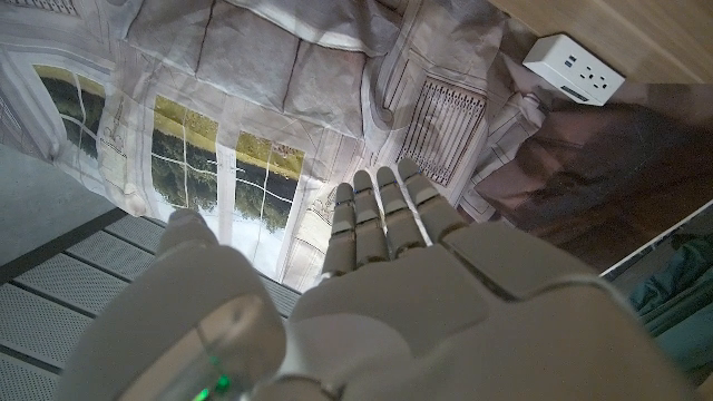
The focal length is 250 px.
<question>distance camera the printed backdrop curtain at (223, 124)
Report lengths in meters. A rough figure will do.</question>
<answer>That's 0.53m.</answer>
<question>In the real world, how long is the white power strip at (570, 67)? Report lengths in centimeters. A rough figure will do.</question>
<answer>Somewhere around 15cm.</answer>
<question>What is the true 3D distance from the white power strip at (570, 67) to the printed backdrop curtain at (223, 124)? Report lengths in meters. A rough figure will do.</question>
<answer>~0.66m</answer>
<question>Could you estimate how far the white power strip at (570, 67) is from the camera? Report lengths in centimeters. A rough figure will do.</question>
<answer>Close to 42cm.</answer>
